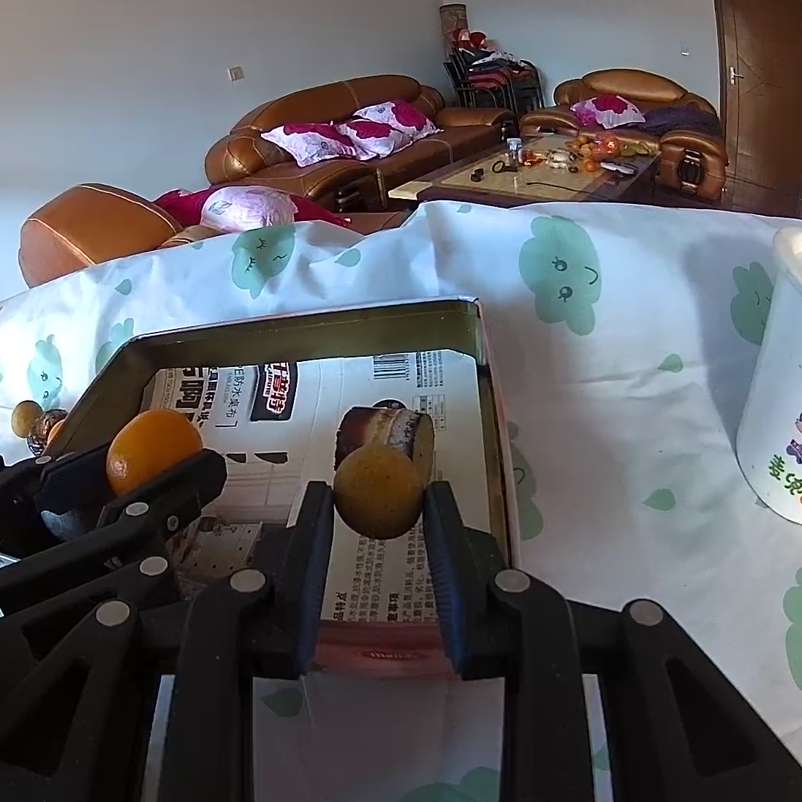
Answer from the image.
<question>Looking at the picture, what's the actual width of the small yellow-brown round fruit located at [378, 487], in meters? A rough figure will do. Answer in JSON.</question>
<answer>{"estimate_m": 0.02}</answer>
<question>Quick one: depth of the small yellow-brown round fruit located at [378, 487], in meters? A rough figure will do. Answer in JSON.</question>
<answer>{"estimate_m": 0.11}</answer>
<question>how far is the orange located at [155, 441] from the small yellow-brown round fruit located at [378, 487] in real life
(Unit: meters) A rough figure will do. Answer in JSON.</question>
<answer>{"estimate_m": 0.09}</answer>
